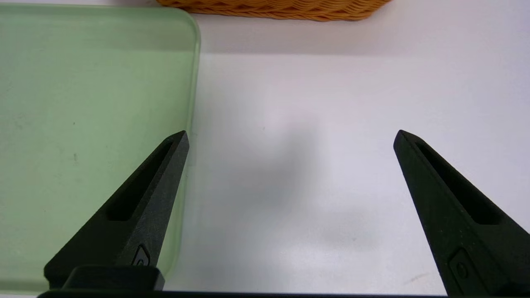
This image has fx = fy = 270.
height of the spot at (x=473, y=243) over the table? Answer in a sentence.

Its height is 17.2 cm.

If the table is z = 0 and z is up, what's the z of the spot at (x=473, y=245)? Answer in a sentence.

Its height is 17.2 cm.

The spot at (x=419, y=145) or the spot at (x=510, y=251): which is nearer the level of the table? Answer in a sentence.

It's the spot at (x=419, y=145).

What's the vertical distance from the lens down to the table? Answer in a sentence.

The camera is at 24.5 cm.

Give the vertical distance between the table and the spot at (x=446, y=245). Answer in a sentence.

Its height is 15.9 cm.

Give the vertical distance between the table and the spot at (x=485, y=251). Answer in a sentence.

It's 17.6 cm up.

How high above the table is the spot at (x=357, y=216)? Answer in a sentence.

It's 0.0 cm up.

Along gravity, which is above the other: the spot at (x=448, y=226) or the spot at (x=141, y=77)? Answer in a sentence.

The spot at (x=448, y=226) is higher.

